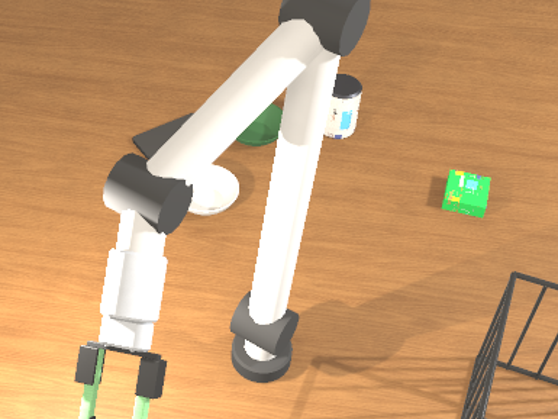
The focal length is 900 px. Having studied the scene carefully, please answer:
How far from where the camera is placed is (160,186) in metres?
1.006

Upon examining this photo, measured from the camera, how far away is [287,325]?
1.320m

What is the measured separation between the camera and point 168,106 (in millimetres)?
1827

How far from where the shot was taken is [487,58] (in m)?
2.005

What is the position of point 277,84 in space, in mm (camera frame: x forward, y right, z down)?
(1015, -2, -140)

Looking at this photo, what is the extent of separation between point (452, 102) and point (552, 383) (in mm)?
684

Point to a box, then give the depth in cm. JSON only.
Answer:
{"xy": [465, 193], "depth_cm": 167.1}

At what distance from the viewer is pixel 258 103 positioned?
1016 millimetres

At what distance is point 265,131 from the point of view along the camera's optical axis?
5.867 feet

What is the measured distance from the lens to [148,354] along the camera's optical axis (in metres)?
1.014

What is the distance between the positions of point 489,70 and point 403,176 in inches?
15.82

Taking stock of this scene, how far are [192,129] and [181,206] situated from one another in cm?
9.4

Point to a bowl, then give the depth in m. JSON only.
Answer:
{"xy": [213, 190], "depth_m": 1.665}

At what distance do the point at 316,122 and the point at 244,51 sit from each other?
917mm

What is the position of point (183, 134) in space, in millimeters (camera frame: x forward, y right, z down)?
(1018, -109, -86)

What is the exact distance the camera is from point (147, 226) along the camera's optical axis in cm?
101.6
